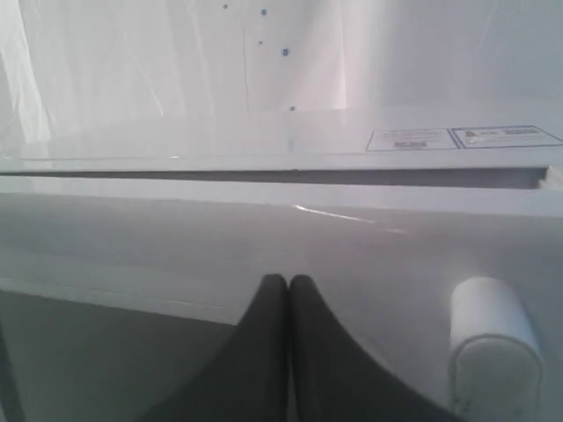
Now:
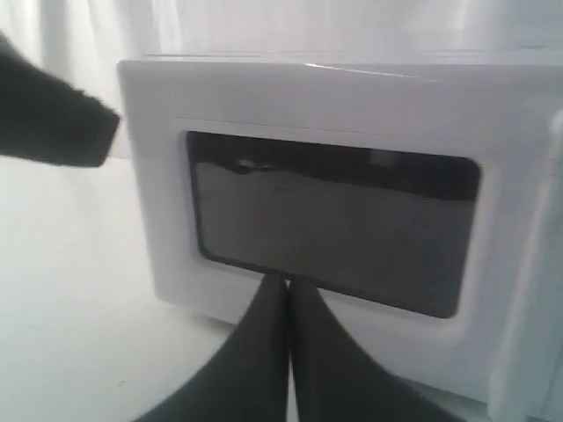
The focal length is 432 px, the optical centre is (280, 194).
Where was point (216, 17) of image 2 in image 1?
[90, 98]
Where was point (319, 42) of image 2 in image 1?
[207, 121]
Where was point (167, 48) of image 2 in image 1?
[35, 134]
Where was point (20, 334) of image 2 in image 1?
out of view
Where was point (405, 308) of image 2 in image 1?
out of view
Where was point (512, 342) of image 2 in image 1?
out of view
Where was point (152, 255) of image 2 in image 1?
out of view
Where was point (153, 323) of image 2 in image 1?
out of view
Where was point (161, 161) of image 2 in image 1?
out of view
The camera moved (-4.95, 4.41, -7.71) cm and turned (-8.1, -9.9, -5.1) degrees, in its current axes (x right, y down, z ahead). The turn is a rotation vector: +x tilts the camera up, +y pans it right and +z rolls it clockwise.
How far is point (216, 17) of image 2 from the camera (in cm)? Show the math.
Match in image 1: (90, 98)
Lens distortion: small
Without the rotation = (90, 98) rotated by (8.1, 9.9, 5.1) degrees = (179, 26)
Parallax in x = 179 - 216 = -37 px
Pixels from centre = 179 - 280 = -101 px
Depth = (focal length * move right - pixels from centre * move ahead) / parallax = (432 * (-4.95) - (-101) * (-7.71)) / (-37) = (-2138.4 - 778.71) / (-37) = -2917.11 / (-37) = 78.8 cm
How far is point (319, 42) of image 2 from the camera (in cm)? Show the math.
Match in image 1: (207, 121)
Lens distortion: small
Without the rotation = (207, 121) rotated by (8.1, 9.9, 5.1) degrees = (291, 54)
Parallax in x = 291 - 319 = -28 px
Pixels from centre = 291 - 280 = 11 px
Depth = (focal length * move right - pixels from centre * move ahead) / parallax = (432 * (-4.95) - 11 * (-7.71)) / (-28) = (-2138.4 - (-84.81)) / (-28) = -2053.59 / (-28) = 73.3 cm
